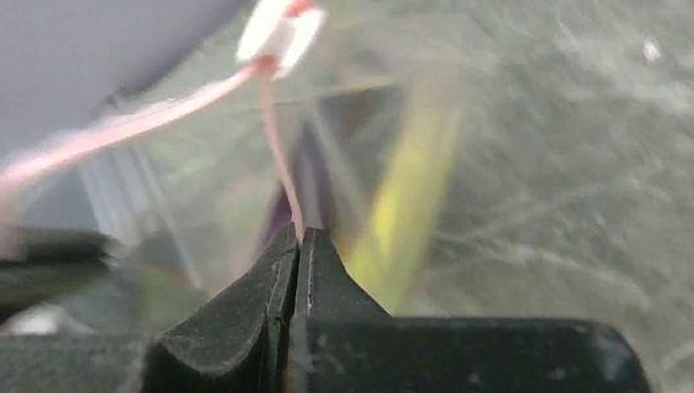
From where the picture was taken, the spot at 523,249 is about 442 millimetres away.
From where the picture was taken, the spot at 132,8 is about 580 millimetres away.
From where the picture was taken, the spot at 675,389 is about 384 millimetres away.
From where the picture was taken, the spot at 100,260 is about 157 millimetres away.
From where the picture was taken, the spot at 401,206 is about 490 millimetres away.
